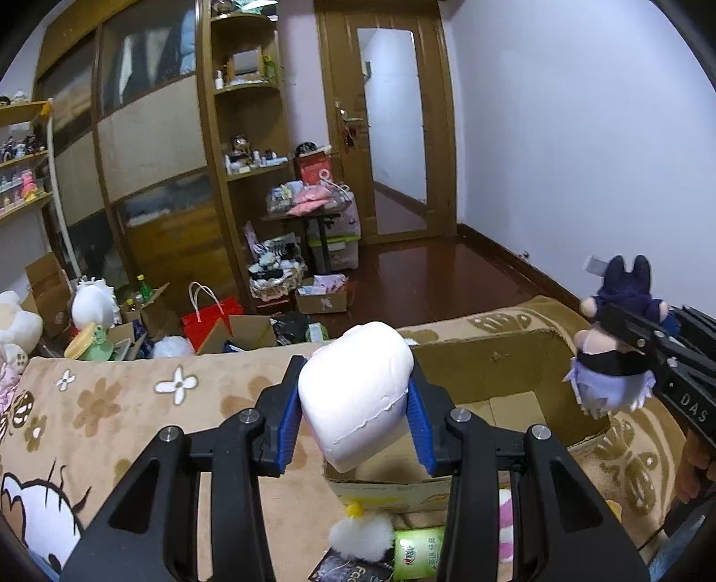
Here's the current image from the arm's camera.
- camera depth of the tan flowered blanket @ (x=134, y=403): 35cm
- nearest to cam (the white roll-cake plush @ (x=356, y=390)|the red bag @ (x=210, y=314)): the white roll-cake plush
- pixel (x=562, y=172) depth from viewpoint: 94cm
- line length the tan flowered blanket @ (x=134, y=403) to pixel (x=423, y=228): 211cm
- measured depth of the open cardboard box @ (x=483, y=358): 27cm
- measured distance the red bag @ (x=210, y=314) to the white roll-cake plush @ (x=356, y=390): 95cm
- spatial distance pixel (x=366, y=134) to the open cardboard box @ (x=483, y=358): 178cm
